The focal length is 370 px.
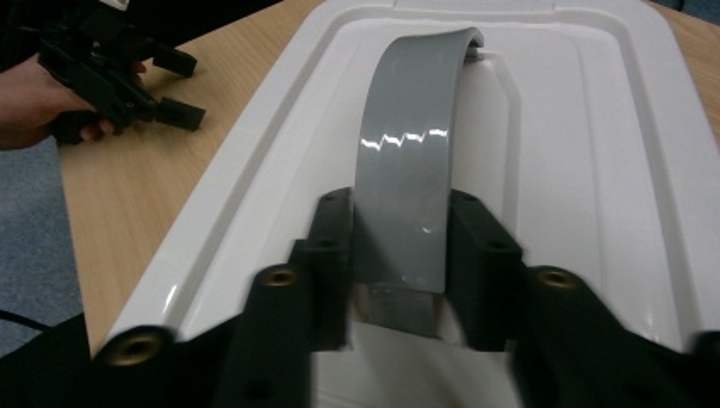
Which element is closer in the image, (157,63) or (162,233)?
(162,233)

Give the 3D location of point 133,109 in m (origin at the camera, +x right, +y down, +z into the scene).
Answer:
(-0.188, -0.078, 0.306)

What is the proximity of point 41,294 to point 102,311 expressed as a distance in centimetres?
102.9

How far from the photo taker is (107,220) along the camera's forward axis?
1.014 ft

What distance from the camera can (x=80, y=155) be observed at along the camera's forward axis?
14.25 inches

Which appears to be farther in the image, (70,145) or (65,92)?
(70,145)

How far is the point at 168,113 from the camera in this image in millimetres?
322

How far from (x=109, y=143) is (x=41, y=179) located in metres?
1.246

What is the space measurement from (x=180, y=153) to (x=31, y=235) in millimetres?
1164

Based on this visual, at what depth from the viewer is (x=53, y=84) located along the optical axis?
0.298 metres

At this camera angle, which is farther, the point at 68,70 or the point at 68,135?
the point at 68,135

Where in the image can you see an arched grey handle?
(411, 128)

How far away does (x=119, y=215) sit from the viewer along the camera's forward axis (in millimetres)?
311

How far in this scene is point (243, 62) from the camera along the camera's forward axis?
0.422 metres

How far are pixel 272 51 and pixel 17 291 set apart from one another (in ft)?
3.674

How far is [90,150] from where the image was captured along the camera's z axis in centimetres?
36.4

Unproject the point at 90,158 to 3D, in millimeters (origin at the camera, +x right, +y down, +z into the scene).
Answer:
(-261, -43, 357)

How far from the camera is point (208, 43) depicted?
17.98 inches
